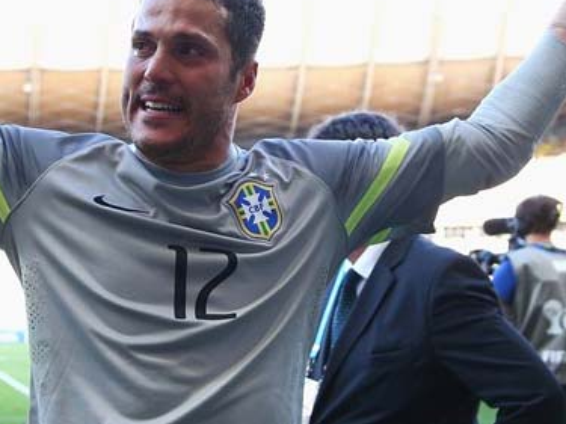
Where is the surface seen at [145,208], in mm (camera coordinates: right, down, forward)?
(-223, -5, 1681)

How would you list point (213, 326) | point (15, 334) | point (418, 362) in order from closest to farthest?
point (213, 326) < point (418, 362) < point (15, 334)

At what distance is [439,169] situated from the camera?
6.23ft

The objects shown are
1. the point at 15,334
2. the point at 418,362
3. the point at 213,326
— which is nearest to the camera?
the point at 213,326

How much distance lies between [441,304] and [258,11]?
4.10ft

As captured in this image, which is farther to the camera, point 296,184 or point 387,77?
point 387,77

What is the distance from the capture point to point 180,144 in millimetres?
1684

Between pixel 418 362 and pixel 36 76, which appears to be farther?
pixel 36 76

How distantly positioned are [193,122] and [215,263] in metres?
0.23

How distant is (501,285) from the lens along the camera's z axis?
219 inches

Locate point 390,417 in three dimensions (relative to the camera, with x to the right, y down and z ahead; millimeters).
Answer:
(275, 533, 2766)

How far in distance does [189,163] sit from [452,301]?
1.25 metres

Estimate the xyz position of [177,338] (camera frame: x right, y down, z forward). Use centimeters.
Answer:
(-16, 20, 161)

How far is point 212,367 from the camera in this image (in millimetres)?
1641

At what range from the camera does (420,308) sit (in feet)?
9.26

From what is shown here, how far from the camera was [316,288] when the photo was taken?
1.83 metres

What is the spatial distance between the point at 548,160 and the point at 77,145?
117ft

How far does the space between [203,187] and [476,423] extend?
1606mm

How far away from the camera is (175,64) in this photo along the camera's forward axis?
5.49 ft

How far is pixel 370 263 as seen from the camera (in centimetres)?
298

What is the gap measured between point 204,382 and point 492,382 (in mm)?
1322

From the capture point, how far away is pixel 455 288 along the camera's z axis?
2824mm

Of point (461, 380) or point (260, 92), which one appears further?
point (260, 92)
